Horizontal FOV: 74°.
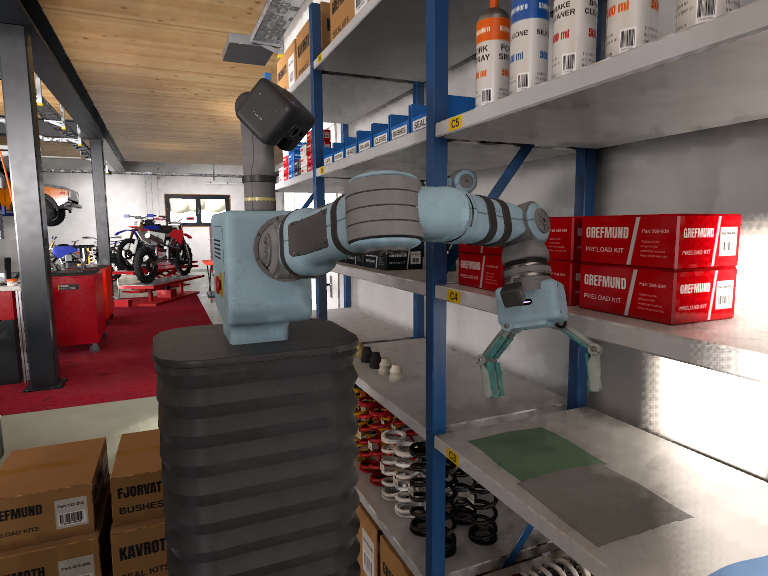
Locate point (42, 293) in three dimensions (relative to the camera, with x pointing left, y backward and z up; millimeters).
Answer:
(2958, -4427, -48)

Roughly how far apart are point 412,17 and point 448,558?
1.434 metres

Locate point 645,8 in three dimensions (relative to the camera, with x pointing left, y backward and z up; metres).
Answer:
(-0.349, -0.683, 0.374)

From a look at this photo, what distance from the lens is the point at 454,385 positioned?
1.503 metres

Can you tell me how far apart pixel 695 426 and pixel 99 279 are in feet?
21.467

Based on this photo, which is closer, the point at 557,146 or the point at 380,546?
the point at 557,146

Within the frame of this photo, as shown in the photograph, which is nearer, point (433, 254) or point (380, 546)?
point (433, 254)

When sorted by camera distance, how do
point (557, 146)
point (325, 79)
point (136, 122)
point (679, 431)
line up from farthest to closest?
point (136, 122) → point (325, 79) → point (557, 146) → point (679, 431)

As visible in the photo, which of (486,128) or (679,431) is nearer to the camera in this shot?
(486,128)

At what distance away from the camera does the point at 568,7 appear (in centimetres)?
78.4

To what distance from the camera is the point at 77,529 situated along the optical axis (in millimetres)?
1750

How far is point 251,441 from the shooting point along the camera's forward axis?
903mm

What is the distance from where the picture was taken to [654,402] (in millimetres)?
1167

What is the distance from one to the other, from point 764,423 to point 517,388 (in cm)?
61.3

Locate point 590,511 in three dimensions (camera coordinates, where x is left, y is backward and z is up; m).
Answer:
(-0.338, -0.837, -0.366)

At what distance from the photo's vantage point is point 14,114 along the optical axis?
4.214 meters

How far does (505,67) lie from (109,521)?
211.5 centimetres

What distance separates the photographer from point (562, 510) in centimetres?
83.9

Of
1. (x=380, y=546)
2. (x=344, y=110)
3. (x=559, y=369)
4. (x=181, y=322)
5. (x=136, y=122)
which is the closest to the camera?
(x=559, y=369)

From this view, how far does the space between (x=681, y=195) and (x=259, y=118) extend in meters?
0.874

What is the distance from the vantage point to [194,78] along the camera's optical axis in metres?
6.784

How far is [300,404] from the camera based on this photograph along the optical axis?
3.057 ft

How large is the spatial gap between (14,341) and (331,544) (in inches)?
192.28
